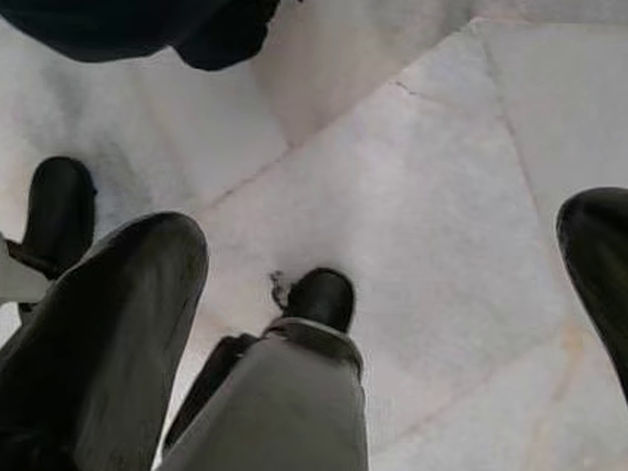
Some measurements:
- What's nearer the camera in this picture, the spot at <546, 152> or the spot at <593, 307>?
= spot at <593, 307>
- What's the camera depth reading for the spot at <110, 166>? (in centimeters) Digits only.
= 61.8
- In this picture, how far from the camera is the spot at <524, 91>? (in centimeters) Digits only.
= 60.7
